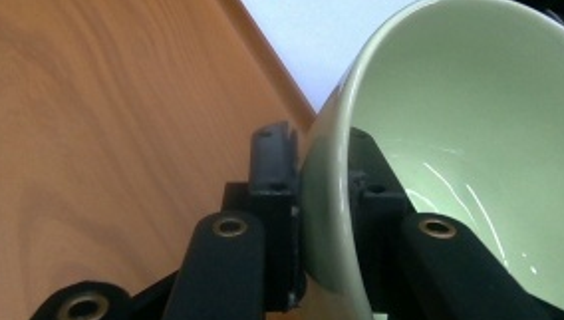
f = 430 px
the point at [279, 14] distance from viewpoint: 0.291 m.
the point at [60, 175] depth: 0.181 m.
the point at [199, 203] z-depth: 0.201 m.
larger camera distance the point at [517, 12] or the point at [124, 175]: The point at [124, 175].
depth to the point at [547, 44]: 0.146 m.
